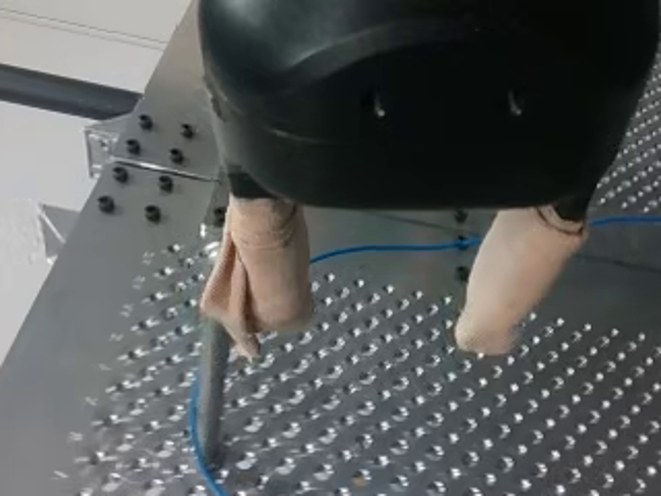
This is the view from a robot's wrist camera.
<question>What distance separates the post near (213,393) from the camera? Give it in centimeters. Digits only.</question>
<answer>26.4</answer>
<question>Give me the range from the camera to the surface at (445,294). Give it in centimeters. Digits only.</question>
<answer>41.8</answer>
<question>Compute the depth of the surface at (67,42) in camera coordinates. Give it in centimeters. Digits only.</question>
<answer>164.7</answer>
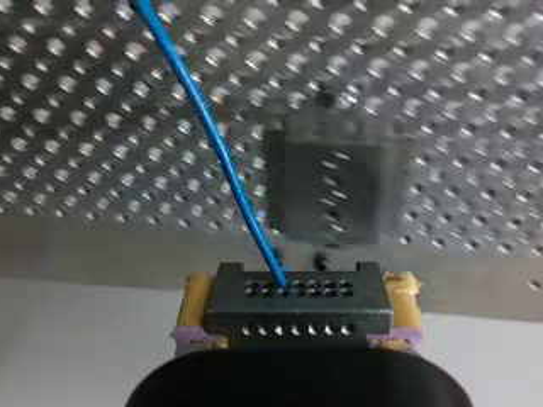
<question>What distance separates the shiny perforated metal table near (482,102) from the camera? Give it in centimeters. Digits only.</question>
<answer>25.4</answer>
<question>Give me the range from the camera to the surface at (139,61). Give it in centimeters. Digits only.</question>
<answer>26.3</answer>
<question>Compute the depth of the surface at (411,219) in camera coordinates. Give it in centimeters. Digits only.</question>
<answer>30.4</answer>
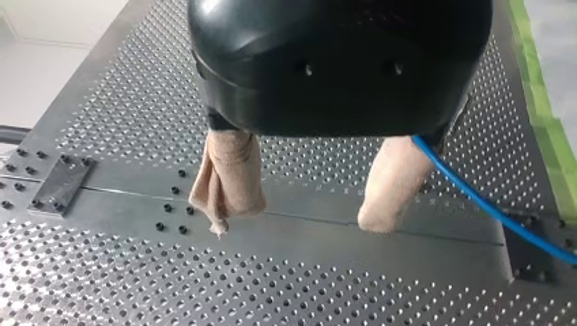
<question>What distance separates the surface at (564,127) from the camera? Give it in centimeters. Digits only.</question>
<answer>68.0</answer>
<question>Give me the range from the camera to the surface at (481,284). Give it in centimeters. Digits only.</question>
<answer>50.3</answer>
<question>Compute the depth of the surface at (2,90) in camera coordinates. Give it in centimeters. Digits only.</question>
<answer>158.8</answer>
